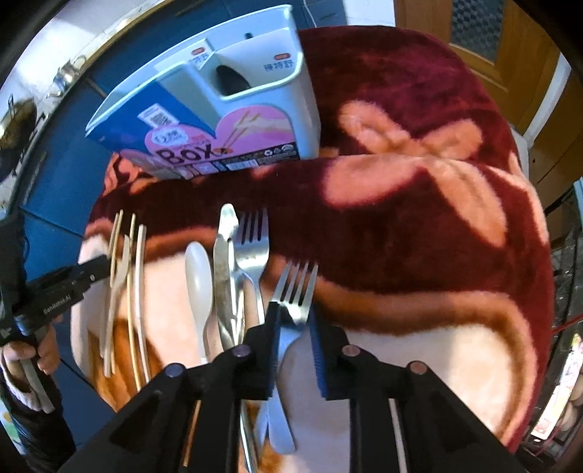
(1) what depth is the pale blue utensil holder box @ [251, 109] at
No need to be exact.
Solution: 113mm
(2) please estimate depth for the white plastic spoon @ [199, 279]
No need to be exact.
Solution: 144mm
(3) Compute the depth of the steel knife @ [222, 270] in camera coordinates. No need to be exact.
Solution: 146mm
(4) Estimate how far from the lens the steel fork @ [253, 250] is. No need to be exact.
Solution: 142mm
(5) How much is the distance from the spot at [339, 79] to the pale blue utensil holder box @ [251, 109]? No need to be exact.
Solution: 136mm
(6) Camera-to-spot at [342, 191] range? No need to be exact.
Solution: 143mm
